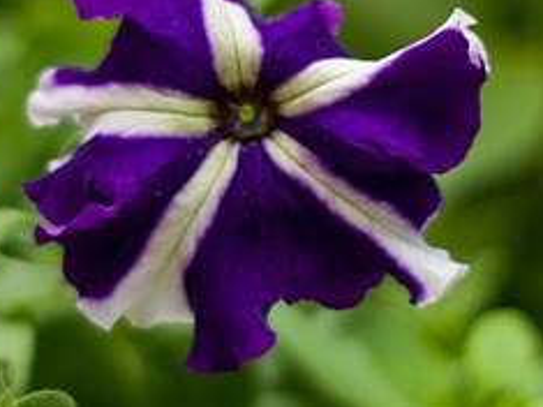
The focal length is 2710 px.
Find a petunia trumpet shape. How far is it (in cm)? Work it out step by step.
Pixel: (243, 153)
Endpoints: (31, 112), (437, 190)
Size in pixels = √((437 - 31)² + (190 - 112)²) = 413 px
Real size ≈ 5.9 cm
Distance = focal length × real size / size in pixels = 2710 × 5.9 / 413 = 38.7 cm
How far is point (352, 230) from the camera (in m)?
0.39
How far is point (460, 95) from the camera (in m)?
0.38
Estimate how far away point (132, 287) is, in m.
0.39
